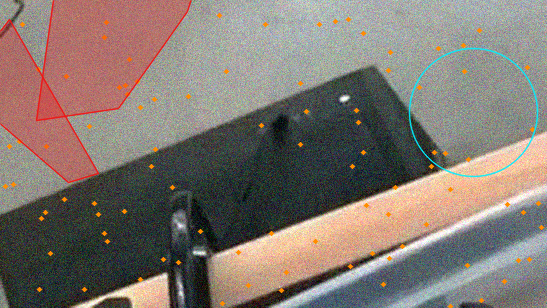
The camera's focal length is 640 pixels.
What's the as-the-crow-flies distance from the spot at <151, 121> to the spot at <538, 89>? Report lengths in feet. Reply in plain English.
Roughly 2.4 feet in a straight line.

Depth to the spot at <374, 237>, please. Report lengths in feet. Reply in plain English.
It's about 0.9 feet away.

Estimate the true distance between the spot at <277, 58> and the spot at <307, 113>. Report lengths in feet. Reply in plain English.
It comes to 2.0 feet.

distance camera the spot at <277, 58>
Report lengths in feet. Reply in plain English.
Its depth is about 4.2 feet.

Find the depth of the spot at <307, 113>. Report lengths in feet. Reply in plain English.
The spot at <307, 113> sits about 2.2 feet away.

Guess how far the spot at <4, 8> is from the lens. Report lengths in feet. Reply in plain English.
4.3 feet or so.

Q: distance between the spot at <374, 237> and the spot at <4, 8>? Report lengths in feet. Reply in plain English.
4.1 feet

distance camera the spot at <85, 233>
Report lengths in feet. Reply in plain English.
It's about 2.1 feet away.

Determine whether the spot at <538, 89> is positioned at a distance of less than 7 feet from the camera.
yes

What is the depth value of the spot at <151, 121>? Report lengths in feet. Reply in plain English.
4.0 feet or so.

